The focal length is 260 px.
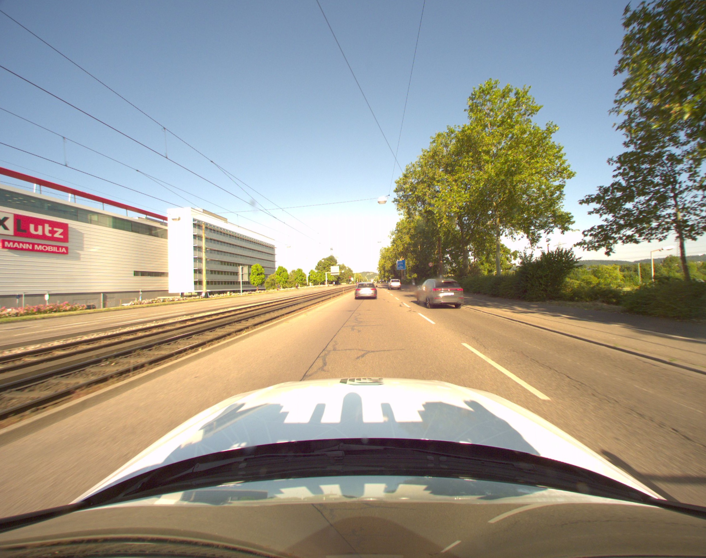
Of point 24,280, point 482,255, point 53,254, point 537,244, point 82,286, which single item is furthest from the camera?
point 82,286

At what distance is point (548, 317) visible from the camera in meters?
10.2

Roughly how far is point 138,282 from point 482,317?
9789cm

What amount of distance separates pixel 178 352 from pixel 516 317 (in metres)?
11.6

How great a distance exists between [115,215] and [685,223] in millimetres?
101975

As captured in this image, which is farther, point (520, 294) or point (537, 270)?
point (520, 294)

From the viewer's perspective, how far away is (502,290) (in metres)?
19.3

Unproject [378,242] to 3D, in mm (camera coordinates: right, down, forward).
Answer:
(3505, -6052, 45873)

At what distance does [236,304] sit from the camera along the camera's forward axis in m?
24.2

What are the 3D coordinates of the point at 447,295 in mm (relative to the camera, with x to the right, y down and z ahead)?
(4418, 880, 13056)

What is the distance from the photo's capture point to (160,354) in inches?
282

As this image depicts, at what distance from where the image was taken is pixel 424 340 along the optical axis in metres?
6.72

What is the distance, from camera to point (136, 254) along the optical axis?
78.4m

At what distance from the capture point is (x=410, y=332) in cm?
771

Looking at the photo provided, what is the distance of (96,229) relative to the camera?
6800cm

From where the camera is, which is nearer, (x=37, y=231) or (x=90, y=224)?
(x=37, y=231)

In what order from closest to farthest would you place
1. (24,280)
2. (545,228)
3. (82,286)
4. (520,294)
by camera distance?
1. (520,294)
2. (545,228)
3. (24,280)
4. (82,286)

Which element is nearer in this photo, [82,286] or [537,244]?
[537,244]

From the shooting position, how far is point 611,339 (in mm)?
6495

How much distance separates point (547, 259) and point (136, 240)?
100 meters

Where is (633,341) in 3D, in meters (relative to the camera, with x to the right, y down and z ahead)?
(6.50, 1.49, 6.23)

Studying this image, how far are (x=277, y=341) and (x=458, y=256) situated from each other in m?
31.9

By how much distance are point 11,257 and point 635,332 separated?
8864 cm
